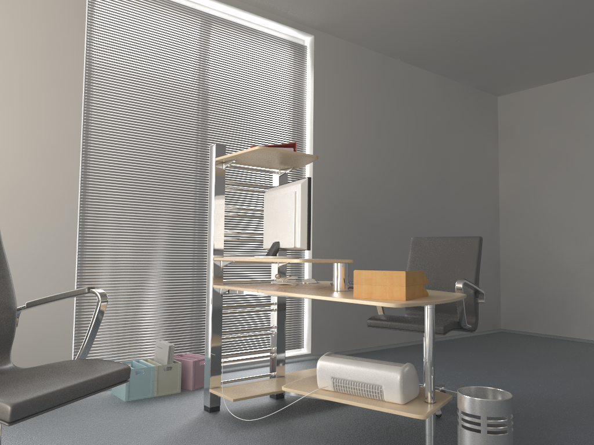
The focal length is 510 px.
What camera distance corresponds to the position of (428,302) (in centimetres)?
202

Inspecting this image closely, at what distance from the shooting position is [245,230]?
13.9ft

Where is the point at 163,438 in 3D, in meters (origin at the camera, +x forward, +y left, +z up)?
(2.52, 0.66, -1.06)

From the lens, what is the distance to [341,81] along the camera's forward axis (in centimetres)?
491

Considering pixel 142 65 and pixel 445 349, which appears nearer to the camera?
pixel 142 65

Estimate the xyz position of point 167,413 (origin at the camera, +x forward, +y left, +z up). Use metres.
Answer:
(2.93, 0.74, -1.09)

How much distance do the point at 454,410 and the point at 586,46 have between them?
396 centimetres

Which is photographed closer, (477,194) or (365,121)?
(365,121)

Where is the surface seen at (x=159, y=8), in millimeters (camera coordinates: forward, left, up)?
(3865, 1035, 1606)

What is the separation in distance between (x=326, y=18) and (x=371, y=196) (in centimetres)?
171

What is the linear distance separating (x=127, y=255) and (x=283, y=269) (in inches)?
45.4

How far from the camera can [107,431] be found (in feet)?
8.60

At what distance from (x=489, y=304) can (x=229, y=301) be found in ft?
12.0

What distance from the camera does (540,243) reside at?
240 inches

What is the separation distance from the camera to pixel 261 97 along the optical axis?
14.5 ft

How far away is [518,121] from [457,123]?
927mm

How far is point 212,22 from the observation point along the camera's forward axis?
4135 mm

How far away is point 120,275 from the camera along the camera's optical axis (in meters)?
3.59

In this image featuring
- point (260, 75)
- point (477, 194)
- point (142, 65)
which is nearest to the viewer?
point (142, 65)

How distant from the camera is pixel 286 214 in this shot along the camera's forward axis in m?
2.73

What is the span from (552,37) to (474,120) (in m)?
1.54

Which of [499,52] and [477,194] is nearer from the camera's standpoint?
[499,52]

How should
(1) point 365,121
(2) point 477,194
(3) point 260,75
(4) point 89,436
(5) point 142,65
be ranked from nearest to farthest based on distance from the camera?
1. (4) point 89,436
2. (5) point 142,65
3. (3) point 260,75
4. (1) point 365,121
5. (2) point 477,194
